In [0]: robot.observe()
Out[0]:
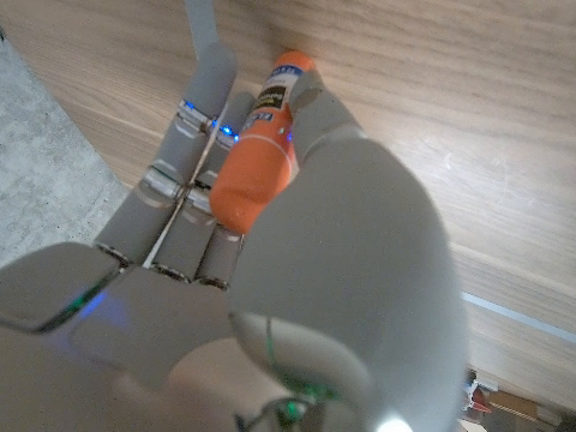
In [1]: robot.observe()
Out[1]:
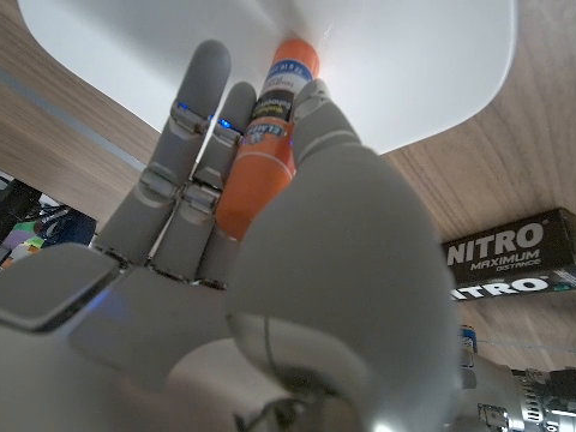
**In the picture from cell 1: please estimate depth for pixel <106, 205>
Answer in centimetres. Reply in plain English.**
39.2 centimeters.

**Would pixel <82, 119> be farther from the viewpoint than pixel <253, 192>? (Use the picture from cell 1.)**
Yes

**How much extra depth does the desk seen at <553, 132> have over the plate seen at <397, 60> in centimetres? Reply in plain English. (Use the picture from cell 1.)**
Depth difference is 3.9 centimeters.

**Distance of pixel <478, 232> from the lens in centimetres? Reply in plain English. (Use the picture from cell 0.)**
22.2 centimeters.

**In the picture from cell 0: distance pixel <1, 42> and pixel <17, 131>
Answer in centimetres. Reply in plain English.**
Approximately 7.7 centimeters.

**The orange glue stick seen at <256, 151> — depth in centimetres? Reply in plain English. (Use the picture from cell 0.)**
It's 10.7 centimeters away.

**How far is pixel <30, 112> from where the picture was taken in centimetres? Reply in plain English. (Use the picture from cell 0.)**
Roughly 26.5 centimeters.

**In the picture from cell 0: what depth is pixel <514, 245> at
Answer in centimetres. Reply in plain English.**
Approximately 22.1 centimeters.

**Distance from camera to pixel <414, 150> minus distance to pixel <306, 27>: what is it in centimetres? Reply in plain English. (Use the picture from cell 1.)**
It's 6.9 centimeters farther away.

